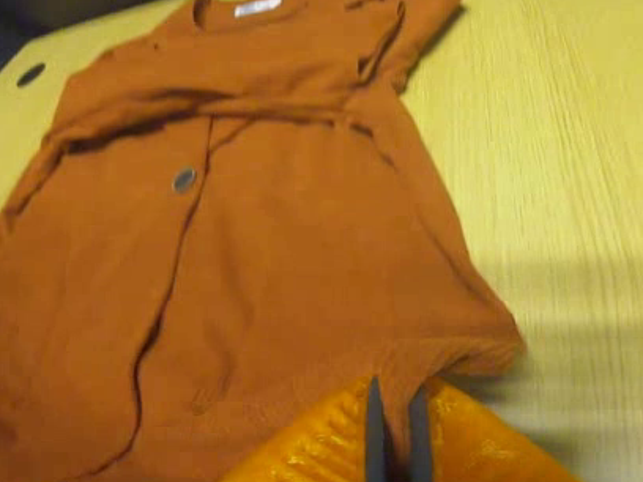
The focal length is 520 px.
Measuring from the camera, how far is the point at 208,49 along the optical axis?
44.2 cm

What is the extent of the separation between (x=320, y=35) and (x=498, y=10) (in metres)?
0.17

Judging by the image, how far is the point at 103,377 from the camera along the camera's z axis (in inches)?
10.81

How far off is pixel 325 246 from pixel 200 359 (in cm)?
10.3

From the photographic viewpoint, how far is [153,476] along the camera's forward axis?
0.755ft

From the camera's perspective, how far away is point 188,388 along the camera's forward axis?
26.0 centimetres

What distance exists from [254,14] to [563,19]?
0.33 meters

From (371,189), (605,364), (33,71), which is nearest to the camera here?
(605,364)

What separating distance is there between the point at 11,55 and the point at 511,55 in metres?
0.86

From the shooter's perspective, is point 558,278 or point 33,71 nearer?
point 558,278

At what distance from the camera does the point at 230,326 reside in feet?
0.91

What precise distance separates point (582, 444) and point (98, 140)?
0.45 m

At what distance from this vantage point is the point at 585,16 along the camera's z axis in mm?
357

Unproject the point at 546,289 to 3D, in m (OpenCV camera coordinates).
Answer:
(0.114, 0.031, 0.241)

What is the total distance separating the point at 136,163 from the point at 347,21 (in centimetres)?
23.0

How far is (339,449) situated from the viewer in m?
0.11

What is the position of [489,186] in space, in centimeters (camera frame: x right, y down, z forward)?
(10.1, -3.6, 28.9)

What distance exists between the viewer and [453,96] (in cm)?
34.5

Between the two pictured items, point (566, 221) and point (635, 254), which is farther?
point (566, 221)

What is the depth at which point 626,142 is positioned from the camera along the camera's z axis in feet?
0.90

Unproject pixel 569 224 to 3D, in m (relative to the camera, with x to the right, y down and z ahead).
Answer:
(0.137, -0.008, 0.257)

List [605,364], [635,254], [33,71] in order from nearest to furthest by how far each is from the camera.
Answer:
[605,364] → [635,254] → [33,71]

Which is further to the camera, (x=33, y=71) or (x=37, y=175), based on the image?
(x=33, y=71)
